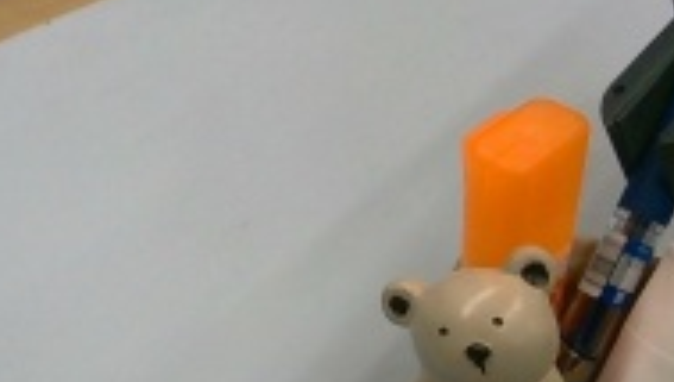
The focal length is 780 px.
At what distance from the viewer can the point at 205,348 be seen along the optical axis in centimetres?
26.8

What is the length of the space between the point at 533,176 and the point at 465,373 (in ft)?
0.154

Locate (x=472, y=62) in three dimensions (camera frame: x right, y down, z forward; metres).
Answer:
(0.073, -0.071, 0.428)

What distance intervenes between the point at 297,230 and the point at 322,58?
140 millimetres

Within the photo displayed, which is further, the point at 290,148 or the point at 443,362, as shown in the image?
the point at 290,148

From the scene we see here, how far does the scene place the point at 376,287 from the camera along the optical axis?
0.966 feet

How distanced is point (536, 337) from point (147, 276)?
0.585 ft

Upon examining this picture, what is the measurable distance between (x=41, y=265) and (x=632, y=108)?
218 millimetres

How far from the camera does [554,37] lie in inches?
17.83

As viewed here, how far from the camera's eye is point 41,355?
261 millimetres

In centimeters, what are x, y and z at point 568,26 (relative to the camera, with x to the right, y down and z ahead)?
(13.5, -9.7, 46.4)

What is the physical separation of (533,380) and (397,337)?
12.5 centimetres

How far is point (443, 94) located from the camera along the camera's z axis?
40.1 centimetres

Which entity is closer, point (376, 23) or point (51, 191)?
point (51, 191)

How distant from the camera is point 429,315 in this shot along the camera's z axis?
0.157 meters

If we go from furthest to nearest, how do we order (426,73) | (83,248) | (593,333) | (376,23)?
(376,23) → (426,73) → (83,248) → (593,333)

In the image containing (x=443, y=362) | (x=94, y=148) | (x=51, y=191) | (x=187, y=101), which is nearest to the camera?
(x=443, y=362)

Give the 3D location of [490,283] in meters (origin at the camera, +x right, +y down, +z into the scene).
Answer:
(0.029, 0.018, 0.154)

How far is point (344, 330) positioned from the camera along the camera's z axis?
27.8 cm

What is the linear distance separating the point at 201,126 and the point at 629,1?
11.49 inches

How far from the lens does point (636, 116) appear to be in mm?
187

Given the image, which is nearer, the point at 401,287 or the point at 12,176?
the point at 401,287

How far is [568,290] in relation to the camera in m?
0.203
